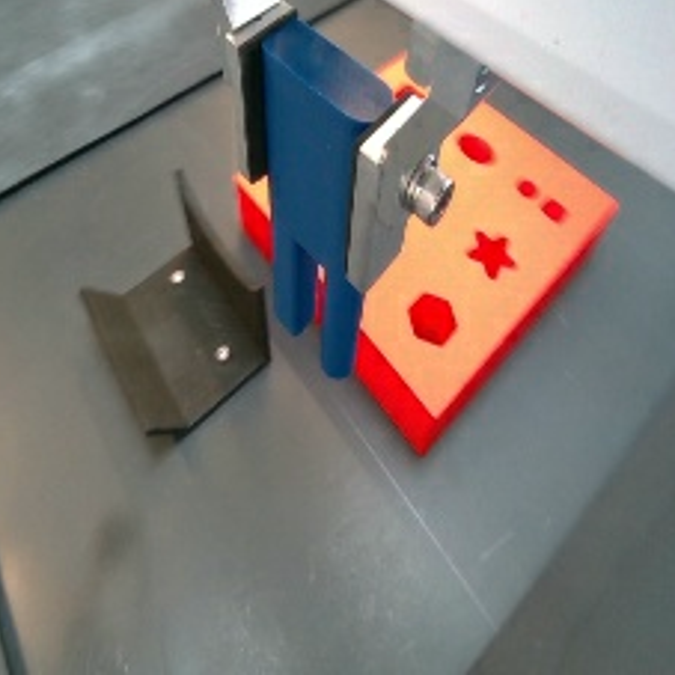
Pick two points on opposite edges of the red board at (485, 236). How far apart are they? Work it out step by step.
Real span ≈ 23.2 cm
Endpoints: (370, 388), (551, 152)
Apparent span = √((551 - 370)² + (388 - 152)²) = 297 px
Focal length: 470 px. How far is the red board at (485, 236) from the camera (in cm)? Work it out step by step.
Depth = focal length × real span / apparent span = 470 × 23.2 / 297 = 36.7 cm
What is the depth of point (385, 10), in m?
0.62
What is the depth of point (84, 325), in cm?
40.2
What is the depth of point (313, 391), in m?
0.37
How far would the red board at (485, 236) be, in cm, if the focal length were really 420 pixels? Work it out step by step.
Depth = focal length × real span / apparent span = 420 × 23.2 / 297 = 32.8 cm
